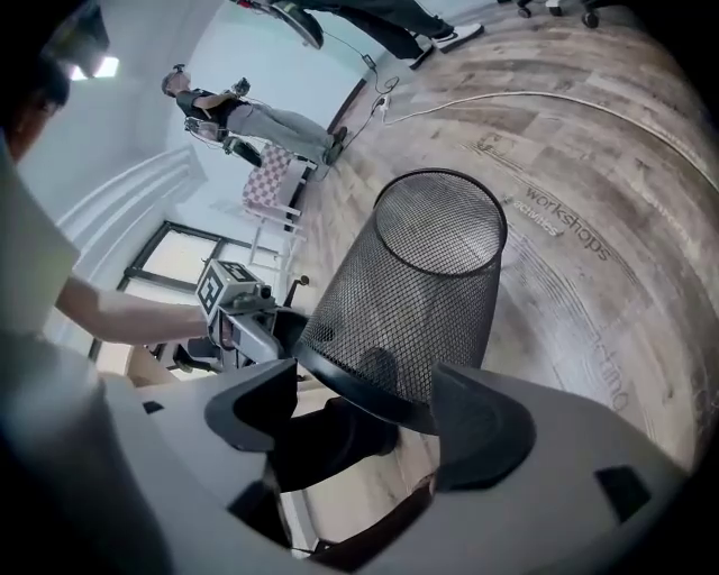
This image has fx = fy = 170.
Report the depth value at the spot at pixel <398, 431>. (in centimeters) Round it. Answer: 34
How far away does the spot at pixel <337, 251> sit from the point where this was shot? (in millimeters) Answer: 836
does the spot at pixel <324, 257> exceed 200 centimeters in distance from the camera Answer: No.
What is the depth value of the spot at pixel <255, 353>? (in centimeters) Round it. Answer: 14
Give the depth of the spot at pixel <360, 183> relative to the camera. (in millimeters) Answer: 816
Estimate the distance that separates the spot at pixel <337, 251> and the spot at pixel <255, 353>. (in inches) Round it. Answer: 29
